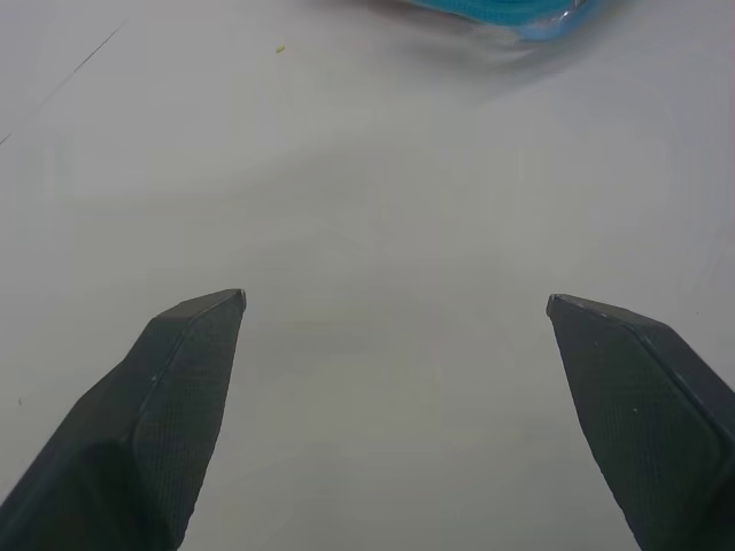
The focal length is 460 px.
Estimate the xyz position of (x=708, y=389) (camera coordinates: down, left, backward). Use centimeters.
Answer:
(1.6, -4.7, -6.2)

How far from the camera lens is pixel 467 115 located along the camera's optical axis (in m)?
0.177

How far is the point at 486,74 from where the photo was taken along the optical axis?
181 mm

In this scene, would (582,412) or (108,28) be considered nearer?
(582,412)

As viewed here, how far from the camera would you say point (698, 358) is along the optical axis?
0.067 meters

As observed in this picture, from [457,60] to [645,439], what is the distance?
0.166m

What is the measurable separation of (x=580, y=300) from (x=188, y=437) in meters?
0.078

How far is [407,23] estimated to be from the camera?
7.90 inches

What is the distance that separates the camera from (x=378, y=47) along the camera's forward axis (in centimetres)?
20.0

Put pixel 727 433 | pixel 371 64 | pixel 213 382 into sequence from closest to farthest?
pixel 727 433, pixel 213 382, pixel 371 64

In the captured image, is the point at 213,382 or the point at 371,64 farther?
the point at 371,64

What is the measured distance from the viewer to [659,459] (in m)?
0.065

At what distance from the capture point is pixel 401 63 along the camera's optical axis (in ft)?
0.636

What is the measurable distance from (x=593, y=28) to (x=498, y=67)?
0.039 meters

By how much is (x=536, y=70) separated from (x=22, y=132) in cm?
27.0

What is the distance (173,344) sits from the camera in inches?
2.63

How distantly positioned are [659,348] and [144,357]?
3.01 inches

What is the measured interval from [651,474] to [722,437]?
14mm

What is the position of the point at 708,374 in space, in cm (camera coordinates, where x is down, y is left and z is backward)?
(1.4, -4.9, -6.4)

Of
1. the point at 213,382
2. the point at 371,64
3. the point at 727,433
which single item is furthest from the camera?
the point at 371,64

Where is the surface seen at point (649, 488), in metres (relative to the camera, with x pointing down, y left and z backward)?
(0.032, -0.042, -0.067)

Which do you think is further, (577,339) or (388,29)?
(388,29)

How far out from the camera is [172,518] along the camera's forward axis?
0.065m
